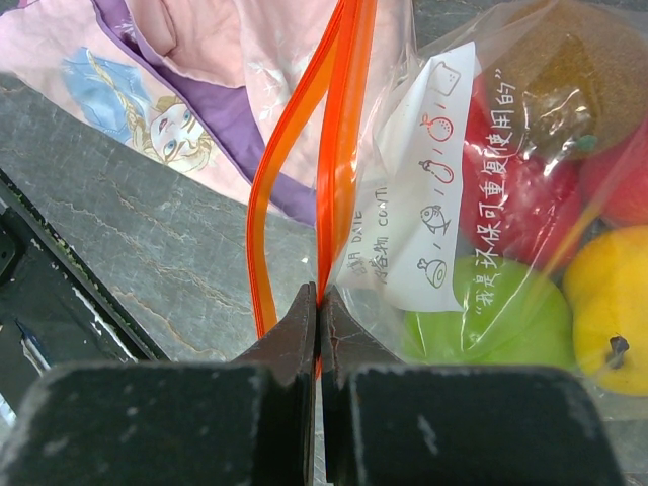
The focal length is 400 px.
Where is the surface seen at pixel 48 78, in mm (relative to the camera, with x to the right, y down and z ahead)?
(-230, -138, 326)

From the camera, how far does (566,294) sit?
0.645 feet

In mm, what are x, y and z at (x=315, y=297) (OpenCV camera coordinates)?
(-3, 17, 127)

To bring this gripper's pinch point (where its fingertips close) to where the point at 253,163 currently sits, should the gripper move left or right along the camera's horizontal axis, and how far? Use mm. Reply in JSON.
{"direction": "left", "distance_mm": 49}

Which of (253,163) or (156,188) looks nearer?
(253,163)

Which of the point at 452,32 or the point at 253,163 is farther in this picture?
the point at 253,163

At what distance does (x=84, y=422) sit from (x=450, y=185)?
0.127 metres

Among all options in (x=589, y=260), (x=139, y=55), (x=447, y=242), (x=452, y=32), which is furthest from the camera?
(x=139, y=55)

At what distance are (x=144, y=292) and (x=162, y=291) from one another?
1.7cm

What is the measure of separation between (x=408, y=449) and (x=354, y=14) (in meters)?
0.122

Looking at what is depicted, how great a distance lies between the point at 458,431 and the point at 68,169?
16.04 inches

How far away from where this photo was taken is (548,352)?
0.650ft

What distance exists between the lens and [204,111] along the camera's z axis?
11.99 inches

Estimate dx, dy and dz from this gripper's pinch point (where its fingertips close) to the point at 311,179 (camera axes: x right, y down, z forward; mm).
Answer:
(-7, -61, 120)

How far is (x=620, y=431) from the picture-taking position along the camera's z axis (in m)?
0.206

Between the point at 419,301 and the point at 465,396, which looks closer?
the point at 465,396

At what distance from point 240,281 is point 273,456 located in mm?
246

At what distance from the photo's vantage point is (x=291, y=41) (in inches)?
10.54

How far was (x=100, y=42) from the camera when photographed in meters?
0.299

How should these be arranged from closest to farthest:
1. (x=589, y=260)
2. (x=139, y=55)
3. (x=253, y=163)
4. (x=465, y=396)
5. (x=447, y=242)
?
(x=465, y=396)
(x=447, y=242)
(x=589, y=260)
(x=253, y=163)
(x=139, y=55)

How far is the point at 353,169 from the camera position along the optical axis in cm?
11.2

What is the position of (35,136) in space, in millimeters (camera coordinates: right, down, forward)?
(-272, -102, 369)

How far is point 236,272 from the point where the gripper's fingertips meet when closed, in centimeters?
15.0

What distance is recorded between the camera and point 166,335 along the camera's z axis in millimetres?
298

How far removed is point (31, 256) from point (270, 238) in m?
0.235

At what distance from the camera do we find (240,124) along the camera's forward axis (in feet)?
0.964

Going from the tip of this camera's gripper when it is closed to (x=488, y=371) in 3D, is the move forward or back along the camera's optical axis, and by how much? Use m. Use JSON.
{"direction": "back", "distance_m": 0.116}
